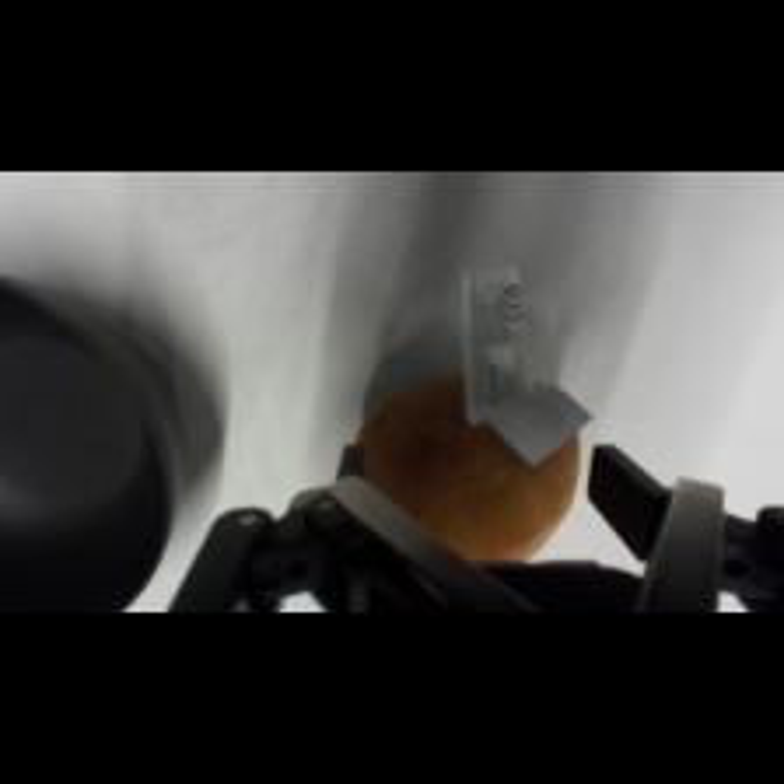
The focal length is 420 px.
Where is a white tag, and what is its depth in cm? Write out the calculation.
Position in the image: (533, 421)
Endpoints: (462, 284), (548, 457)
Span in pixels = sqrt((548 - 462)^2 + (457 - 284)^2) = 193 px
True span: about 6.7 cm
Depth = focal length * true span / span in pixels = 420 * 6.7 / 193 = 14.6 cm
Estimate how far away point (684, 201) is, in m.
0.20
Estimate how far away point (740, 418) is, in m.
0.23
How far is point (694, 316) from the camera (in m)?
0.22
